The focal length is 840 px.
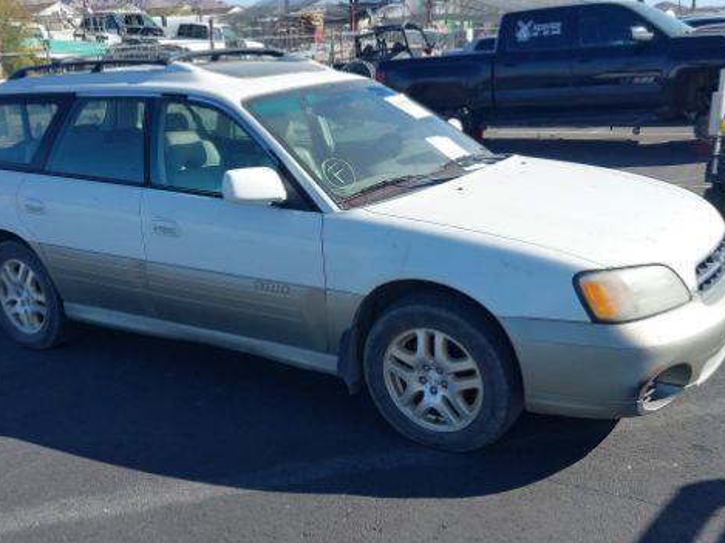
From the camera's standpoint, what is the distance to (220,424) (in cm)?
421

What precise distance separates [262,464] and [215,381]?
1059 mm

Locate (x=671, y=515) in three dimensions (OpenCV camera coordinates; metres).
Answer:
(1.20, 0.95, 3.21)

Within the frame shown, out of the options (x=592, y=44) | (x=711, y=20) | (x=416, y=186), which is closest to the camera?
(x=416, y=186)

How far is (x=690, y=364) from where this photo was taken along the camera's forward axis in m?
3.45

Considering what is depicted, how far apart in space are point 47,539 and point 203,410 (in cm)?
119

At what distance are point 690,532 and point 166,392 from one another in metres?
2.80

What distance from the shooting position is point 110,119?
4867 millimetres

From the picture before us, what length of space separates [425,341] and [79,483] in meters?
1.68

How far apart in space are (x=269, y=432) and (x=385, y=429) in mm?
571

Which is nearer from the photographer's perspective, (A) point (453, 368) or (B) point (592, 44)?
(A) point (453, 368)

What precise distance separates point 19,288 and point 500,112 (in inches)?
347

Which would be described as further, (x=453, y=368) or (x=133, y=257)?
(x=133, y=257)

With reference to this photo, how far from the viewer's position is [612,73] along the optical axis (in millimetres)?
11606

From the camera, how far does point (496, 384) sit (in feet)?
11.7

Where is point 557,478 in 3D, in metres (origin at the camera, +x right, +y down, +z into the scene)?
(0.83, 0.88, 3.53)

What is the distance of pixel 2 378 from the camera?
497 centimetres

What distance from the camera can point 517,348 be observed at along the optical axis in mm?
3462

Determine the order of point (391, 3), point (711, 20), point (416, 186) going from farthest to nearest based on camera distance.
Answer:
point (391, 3)
point (711, 20)
point (416, 186)

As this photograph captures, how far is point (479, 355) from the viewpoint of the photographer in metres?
3.55

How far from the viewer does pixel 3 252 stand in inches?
212

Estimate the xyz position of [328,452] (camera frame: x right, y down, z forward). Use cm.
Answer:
(-16, 84, 388)

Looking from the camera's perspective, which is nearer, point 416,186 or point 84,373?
point 416,186
